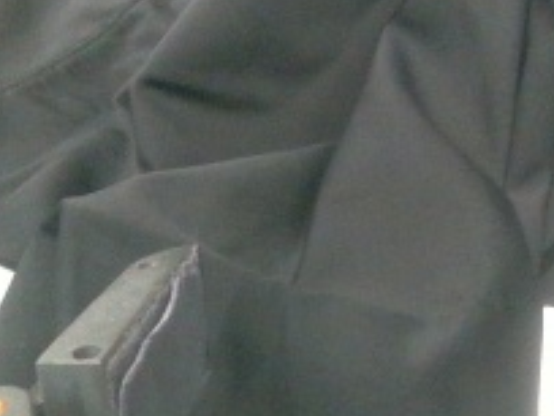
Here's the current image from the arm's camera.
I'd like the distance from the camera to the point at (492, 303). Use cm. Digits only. 12.3
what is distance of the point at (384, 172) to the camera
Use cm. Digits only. 15.0
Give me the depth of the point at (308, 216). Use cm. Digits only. 14.2
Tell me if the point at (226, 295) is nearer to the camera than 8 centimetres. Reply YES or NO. NO
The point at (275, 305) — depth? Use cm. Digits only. 12.1
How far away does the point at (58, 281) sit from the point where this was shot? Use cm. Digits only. 12.2
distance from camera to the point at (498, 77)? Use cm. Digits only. 16.6
